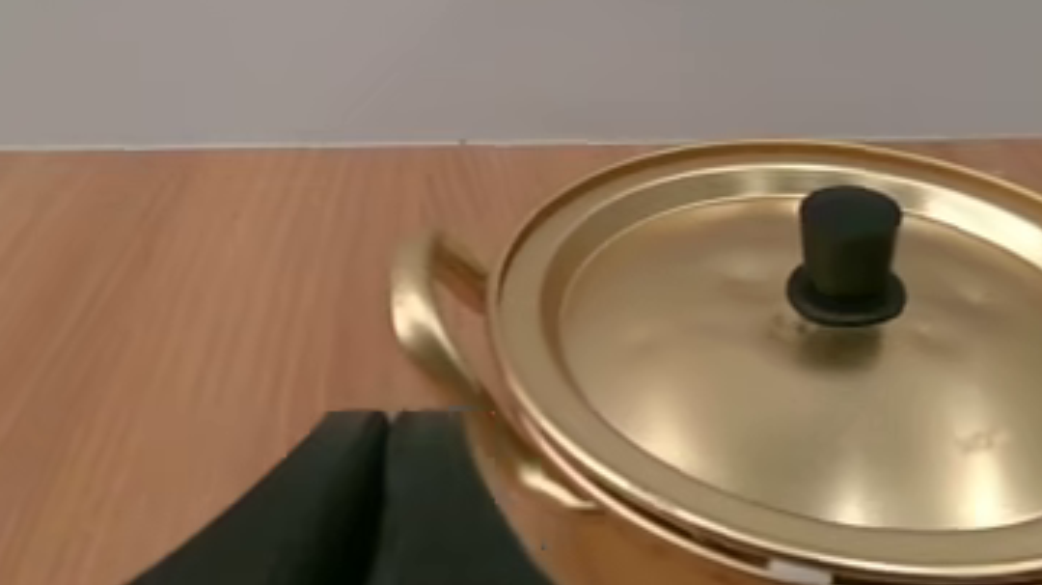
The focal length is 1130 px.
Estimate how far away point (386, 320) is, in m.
0.391
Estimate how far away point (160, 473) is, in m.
0.325
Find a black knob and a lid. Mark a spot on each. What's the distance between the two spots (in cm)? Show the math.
Black knob: pixel (846, 288), depth ~ 25.7 cm
Lid: pixel (872, 366), depth ~ 24.7 cm
Offset across the image ~ 1.6 cm
Depth offset = 25.7 - 24.7 = 1.0 cm
Total distance = sqrt(offset across the image**2 + depth offset**2) = sqrt(1.6**2 + 1.0**2) = 1.9 cm
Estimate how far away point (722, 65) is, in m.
0.493
